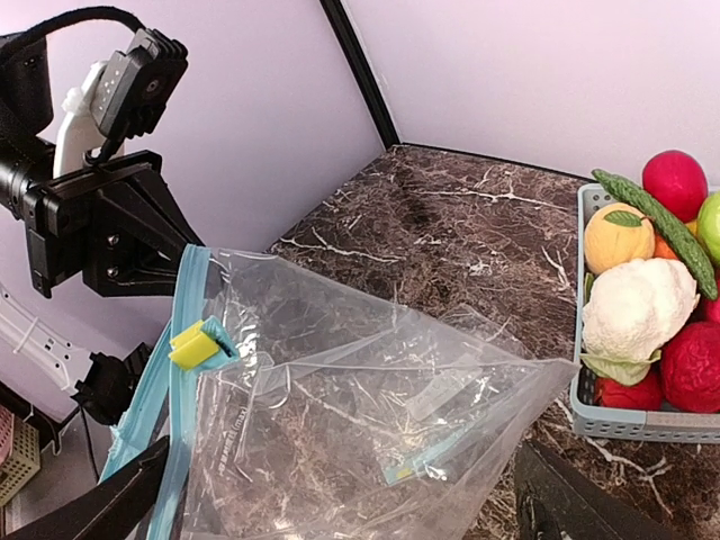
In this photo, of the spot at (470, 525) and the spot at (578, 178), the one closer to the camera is the spot at (470, 525).
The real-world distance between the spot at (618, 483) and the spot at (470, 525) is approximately 14.1 cm.
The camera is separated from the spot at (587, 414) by 24.0 cm.
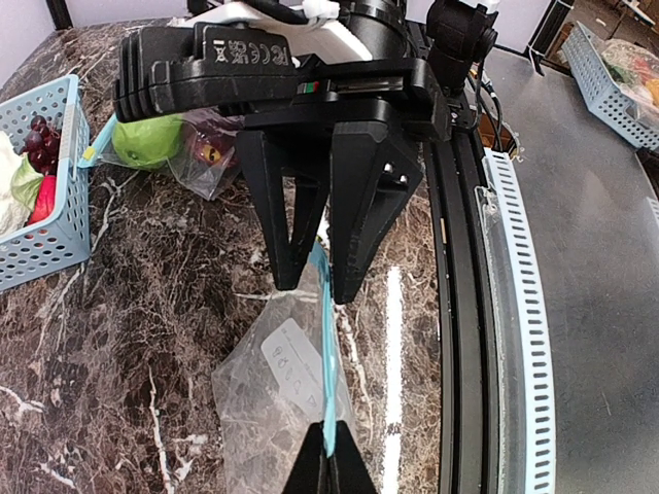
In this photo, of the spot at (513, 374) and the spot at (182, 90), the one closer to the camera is the spot at (182, 90).
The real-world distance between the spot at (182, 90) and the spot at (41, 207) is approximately 26.2 cm.
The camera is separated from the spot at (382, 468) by 23.7 cm.
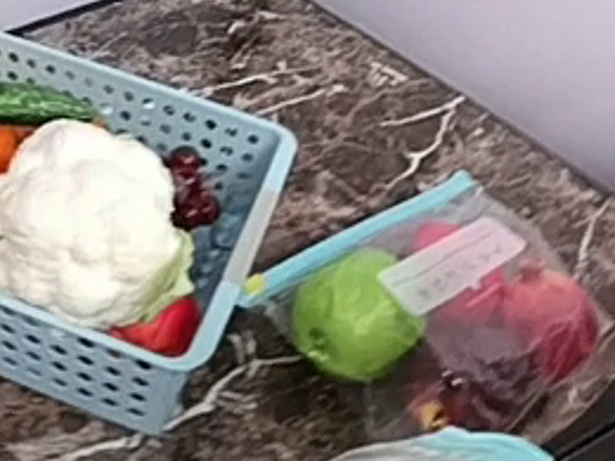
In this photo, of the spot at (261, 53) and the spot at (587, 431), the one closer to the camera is the spot at (587, 431).
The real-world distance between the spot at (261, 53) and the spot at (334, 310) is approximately 36.5 cm.
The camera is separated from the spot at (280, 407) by 47.0 cm.
